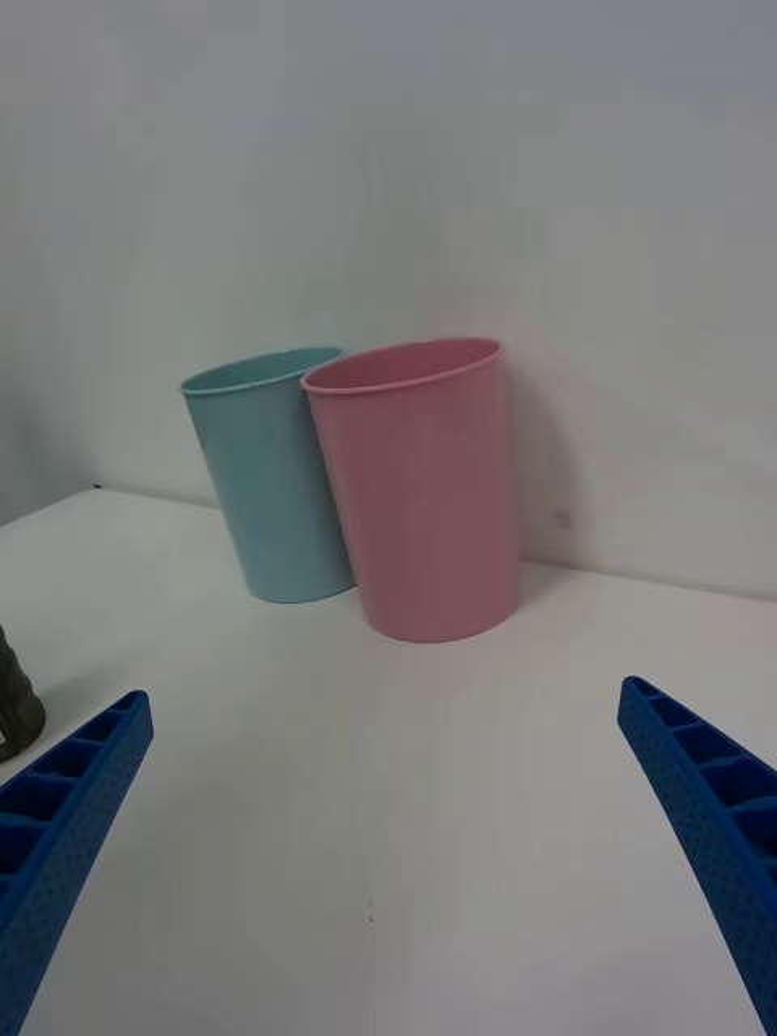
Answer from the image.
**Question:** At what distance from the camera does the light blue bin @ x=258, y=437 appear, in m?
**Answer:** around 0.552 m

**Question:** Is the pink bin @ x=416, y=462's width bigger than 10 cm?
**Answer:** yes

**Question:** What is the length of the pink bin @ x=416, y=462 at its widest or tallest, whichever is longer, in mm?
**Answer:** around 263 mm

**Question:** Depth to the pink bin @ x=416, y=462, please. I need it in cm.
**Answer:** around 46.0 cm

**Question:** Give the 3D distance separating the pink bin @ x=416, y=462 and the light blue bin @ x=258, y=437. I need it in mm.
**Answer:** around 164 mm

